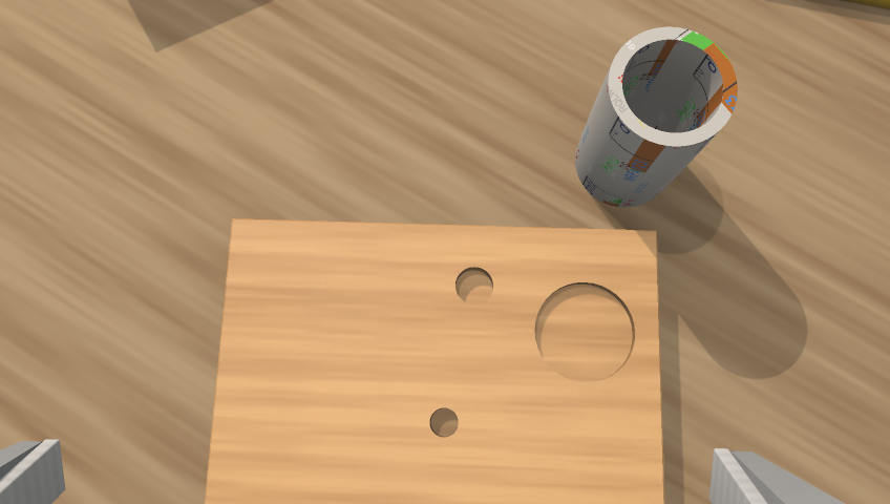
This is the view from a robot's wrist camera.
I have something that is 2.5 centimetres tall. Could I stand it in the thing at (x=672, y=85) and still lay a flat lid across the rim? yep
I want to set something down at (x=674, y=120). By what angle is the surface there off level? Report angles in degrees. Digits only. 89
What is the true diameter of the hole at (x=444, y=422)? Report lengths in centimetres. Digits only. 0.8
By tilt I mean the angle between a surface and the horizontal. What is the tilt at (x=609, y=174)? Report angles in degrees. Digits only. 89
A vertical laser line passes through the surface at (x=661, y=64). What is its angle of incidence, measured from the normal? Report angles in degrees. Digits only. 90
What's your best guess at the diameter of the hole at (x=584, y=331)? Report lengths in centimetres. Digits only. 2.8
